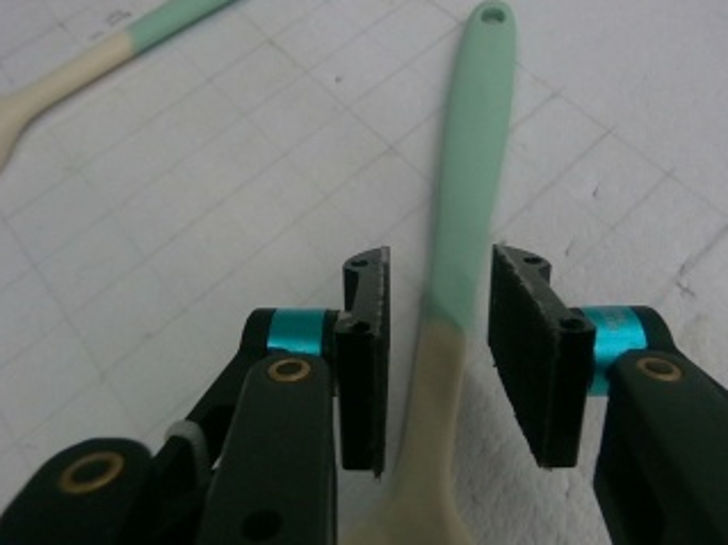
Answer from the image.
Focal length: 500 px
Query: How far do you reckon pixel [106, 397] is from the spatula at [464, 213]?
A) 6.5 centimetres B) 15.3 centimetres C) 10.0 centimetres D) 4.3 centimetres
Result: C
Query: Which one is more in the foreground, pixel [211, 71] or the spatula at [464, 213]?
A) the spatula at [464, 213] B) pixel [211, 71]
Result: A
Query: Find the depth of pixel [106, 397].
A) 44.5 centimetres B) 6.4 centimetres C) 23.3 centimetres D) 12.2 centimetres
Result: D
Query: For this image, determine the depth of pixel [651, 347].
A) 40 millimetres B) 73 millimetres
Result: B
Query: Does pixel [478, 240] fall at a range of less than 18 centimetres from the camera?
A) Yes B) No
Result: A
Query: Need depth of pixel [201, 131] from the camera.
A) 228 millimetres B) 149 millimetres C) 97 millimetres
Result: B
